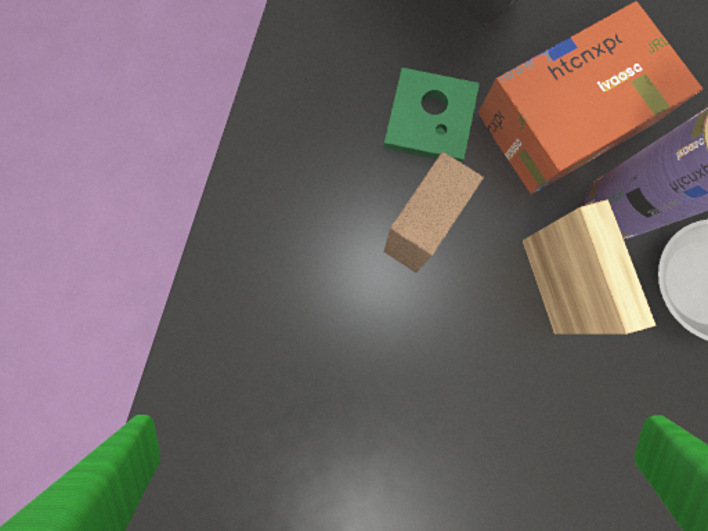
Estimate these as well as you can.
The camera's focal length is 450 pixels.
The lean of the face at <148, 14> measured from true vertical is 90 deg.
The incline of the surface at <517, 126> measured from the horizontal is 90 deg.
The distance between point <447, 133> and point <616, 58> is 13 centimetres.
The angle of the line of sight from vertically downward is 9 deg.
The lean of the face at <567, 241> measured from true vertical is 0 deg.
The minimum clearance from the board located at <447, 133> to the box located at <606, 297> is 8 centimetres.
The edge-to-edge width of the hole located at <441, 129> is 1 centimetre.
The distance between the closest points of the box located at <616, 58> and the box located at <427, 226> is 6 centimetres.
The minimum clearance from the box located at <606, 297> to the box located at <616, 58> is 3 centimetres.
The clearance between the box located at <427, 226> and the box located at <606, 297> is 6 centimetres.
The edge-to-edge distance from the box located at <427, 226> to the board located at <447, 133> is 3 centimetres.
